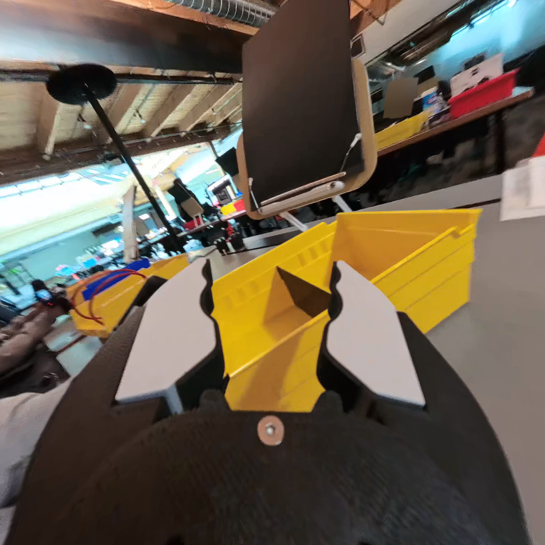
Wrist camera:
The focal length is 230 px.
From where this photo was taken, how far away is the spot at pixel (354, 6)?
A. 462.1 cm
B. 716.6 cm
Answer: A.
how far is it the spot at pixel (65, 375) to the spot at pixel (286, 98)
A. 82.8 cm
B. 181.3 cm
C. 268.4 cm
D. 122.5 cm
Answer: D.
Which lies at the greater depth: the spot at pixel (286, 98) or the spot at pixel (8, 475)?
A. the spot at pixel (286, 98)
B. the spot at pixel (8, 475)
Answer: A.
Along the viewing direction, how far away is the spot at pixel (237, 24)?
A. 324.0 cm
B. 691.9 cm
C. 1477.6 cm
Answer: A.
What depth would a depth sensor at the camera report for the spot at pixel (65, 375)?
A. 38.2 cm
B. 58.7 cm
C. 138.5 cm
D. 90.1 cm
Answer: D.
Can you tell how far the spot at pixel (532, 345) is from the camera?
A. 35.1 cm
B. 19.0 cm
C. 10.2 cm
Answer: B.
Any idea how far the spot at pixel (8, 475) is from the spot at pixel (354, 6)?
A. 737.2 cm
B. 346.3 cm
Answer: A.
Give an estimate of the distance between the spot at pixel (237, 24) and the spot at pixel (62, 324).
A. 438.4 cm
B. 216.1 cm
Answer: A.
